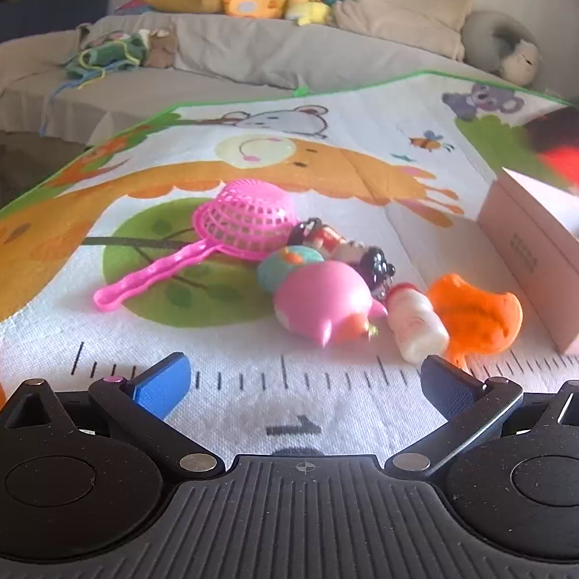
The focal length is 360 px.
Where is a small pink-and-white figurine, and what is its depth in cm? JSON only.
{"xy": [325, 302], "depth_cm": 16.6}
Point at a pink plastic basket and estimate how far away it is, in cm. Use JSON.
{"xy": [250, 220], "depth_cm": 22.9}
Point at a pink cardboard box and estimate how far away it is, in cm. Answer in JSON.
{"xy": [538, 226], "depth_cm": 25.9}
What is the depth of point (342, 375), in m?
0.171
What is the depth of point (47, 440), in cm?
5.7
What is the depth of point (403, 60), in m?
1.007
